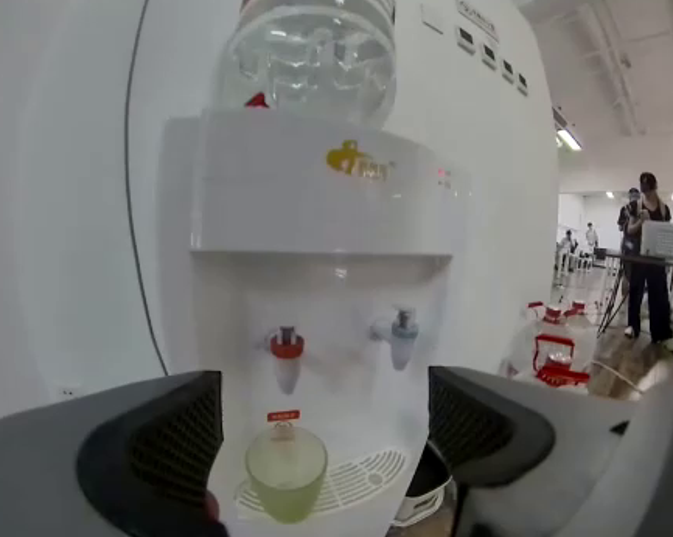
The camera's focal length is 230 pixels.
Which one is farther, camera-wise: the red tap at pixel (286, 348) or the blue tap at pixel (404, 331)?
blue tap

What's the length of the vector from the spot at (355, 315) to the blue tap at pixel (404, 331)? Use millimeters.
52

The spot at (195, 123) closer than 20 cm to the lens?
yes

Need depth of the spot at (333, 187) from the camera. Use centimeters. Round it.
18

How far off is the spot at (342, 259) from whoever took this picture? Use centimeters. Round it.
22

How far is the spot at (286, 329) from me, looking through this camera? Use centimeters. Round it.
17

